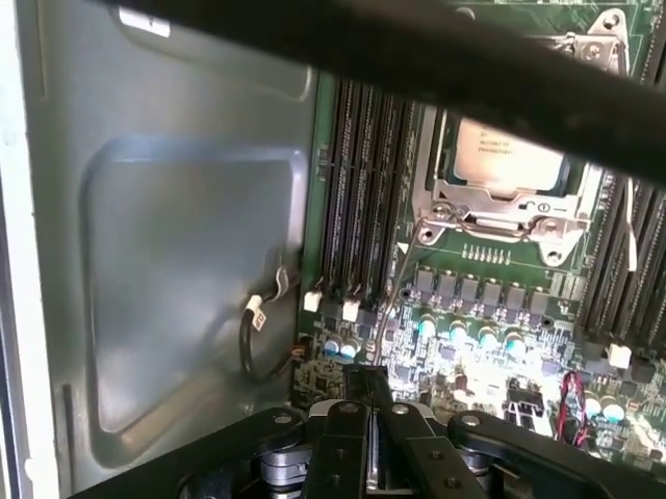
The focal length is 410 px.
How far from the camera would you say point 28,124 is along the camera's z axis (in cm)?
7.3

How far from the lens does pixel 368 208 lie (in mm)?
201

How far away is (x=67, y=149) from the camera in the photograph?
0.083 meters

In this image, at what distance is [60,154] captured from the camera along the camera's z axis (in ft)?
0.267

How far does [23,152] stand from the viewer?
7.1 centimetres

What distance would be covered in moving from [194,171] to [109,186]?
34 mm

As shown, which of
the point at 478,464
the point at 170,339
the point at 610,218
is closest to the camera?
the point at 478,464

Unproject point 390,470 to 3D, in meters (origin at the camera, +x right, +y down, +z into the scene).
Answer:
(0.014, 0.054, 0.102)

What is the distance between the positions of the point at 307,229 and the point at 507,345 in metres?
0.112

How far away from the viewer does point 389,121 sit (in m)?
0.190

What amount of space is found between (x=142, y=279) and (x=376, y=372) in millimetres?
86

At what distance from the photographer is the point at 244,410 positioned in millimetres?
184

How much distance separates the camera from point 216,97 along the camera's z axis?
0.129 m

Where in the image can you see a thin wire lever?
[416,237]

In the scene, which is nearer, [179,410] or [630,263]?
[179,410]

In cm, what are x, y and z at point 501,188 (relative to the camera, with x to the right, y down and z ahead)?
(7.2, -2.8, 17.6)

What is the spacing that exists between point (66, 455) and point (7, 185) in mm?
64
